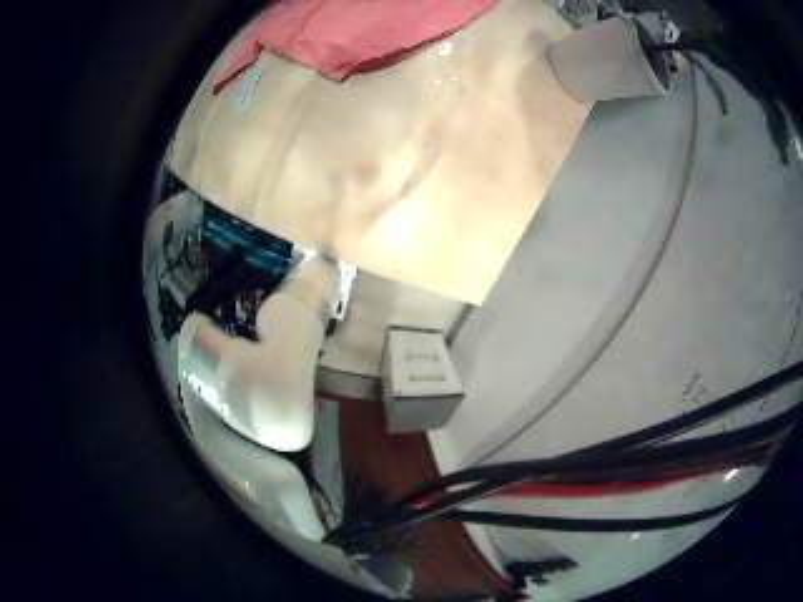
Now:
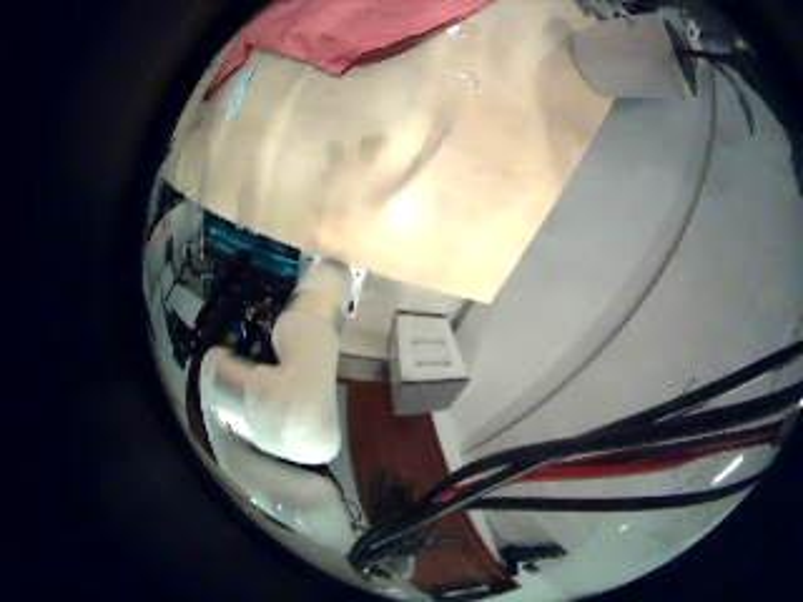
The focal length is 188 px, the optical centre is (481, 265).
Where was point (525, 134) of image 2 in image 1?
[509, 141]
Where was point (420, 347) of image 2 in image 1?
[413, 362]
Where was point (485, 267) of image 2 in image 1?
[475, 268]
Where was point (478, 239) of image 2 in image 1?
[467, 240]
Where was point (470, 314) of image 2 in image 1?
[465, 329]
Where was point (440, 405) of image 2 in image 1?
[435, 423]
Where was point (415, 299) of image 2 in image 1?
[409, 314]
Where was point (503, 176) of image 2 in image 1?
[489, 180]
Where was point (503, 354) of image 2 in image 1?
[499, 368]
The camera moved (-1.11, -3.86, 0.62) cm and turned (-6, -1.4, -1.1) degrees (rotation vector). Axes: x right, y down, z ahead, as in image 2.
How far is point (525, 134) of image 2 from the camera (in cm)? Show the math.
In image 1: (509, 141)
Lens distortion: too large to triangulate
Depth: about 28.0 cm
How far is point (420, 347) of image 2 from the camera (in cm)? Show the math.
In image 1: (413, 362)
Lens distortion: too large to triangulate
Depth: about 106.1 cm
